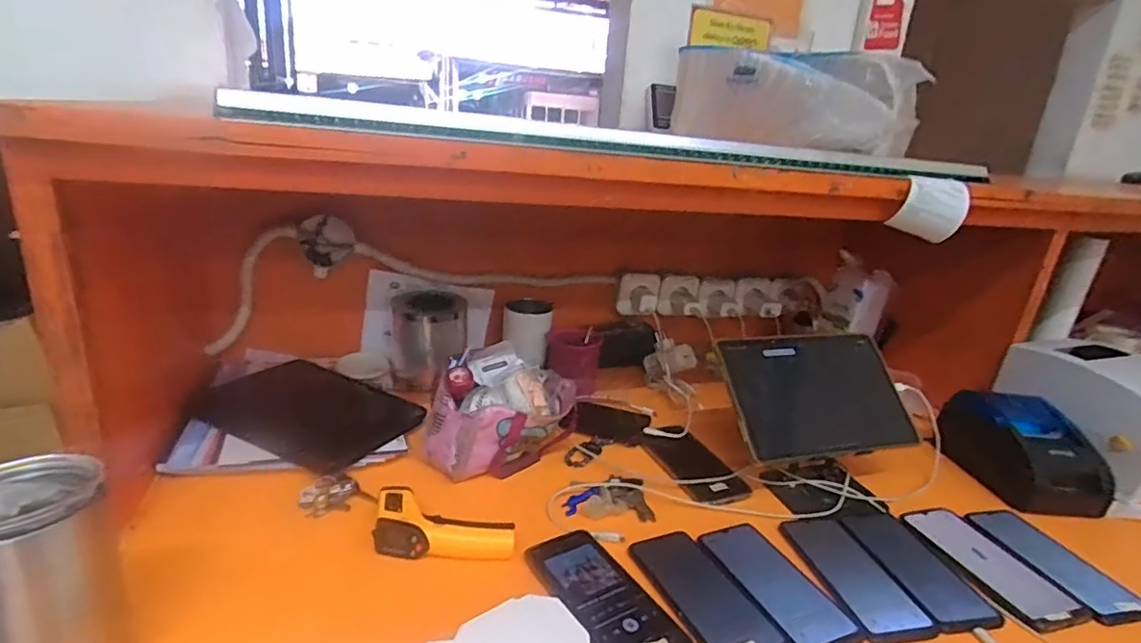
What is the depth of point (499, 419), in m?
0.68
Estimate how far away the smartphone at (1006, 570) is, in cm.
62.1
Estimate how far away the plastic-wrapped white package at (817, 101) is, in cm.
77.7
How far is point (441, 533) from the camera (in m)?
0.57
